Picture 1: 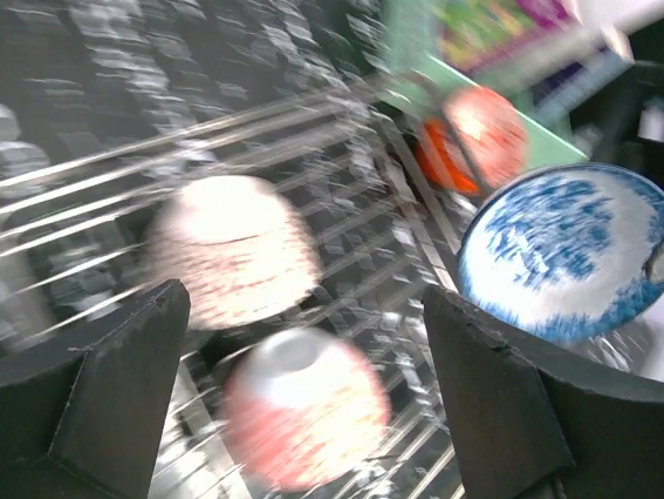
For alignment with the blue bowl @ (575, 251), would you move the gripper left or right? right
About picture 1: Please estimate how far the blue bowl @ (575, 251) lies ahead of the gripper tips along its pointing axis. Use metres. about 0.091 m
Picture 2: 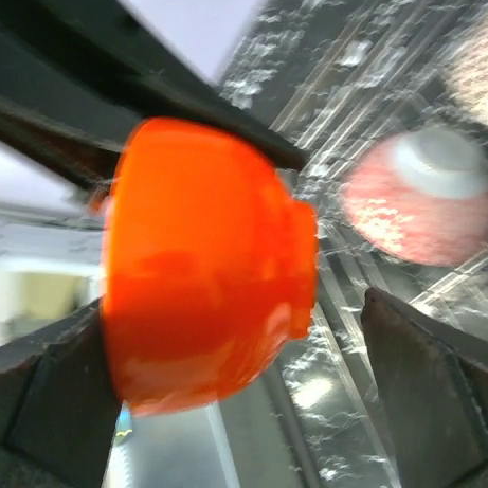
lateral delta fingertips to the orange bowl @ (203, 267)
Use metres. 0.012 m to the left
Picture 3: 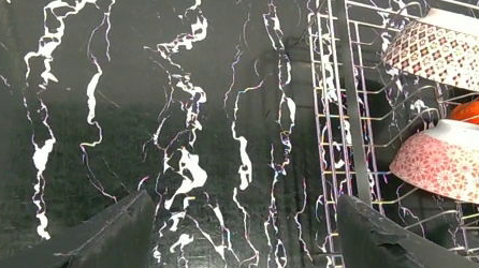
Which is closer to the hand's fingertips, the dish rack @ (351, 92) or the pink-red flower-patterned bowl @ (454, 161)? the dish rack
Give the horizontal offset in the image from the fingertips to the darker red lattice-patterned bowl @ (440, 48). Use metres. 0.174 m to the right
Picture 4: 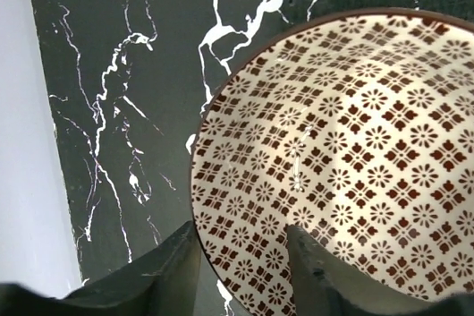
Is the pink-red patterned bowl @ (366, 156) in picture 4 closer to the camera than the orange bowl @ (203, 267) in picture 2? no
